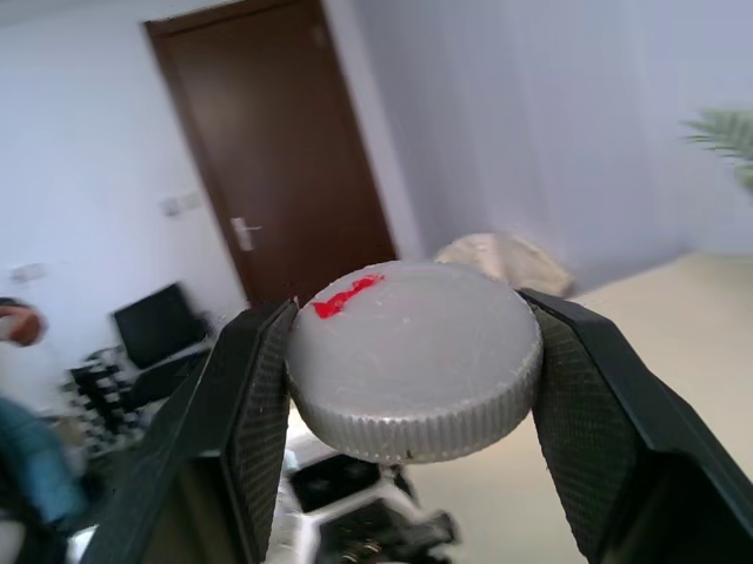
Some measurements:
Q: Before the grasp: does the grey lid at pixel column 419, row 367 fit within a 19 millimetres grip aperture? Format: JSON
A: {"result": false}
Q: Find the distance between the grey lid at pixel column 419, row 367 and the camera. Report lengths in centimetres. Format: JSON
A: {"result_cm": 8.1}
